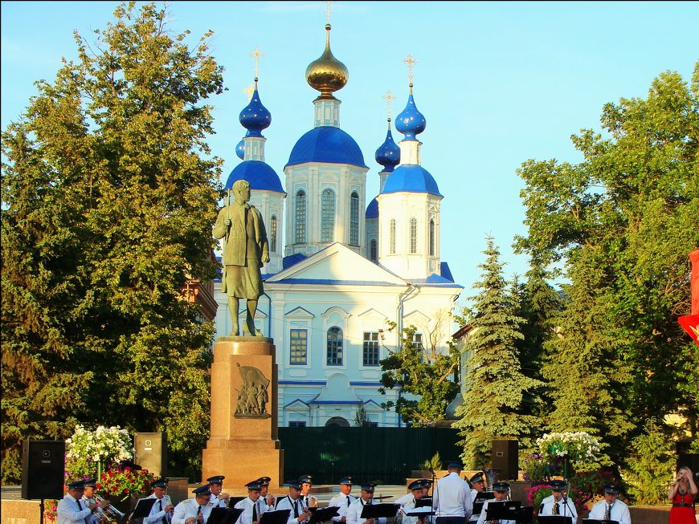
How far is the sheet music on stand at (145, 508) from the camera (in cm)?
1632.8
